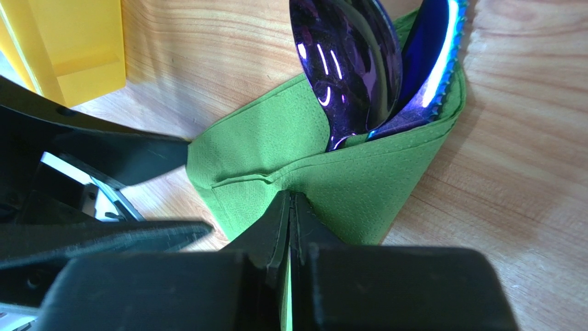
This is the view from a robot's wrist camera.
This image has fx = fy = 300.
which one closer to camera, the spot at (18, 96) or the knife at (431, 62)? the knife at (431, 62)
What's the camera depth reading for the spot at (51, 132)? 159 millimetres
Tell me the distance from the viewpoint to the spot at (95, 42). 194 millimetres
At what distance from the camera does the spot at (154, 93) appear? 223 millimetres
